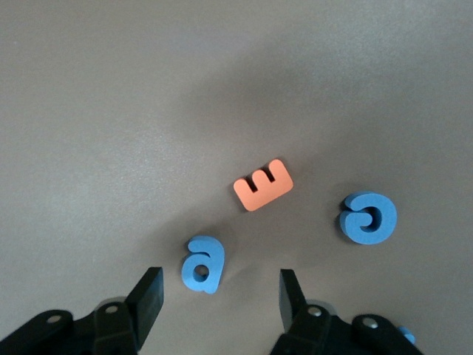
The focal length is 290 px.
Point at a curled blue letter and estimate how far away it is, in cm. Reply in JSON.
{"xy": [368, 225], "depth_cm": 17.8}
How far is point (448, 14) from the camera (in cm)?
16.2
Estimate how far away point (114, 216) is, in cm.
17.5
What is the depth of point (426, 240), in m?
0.182
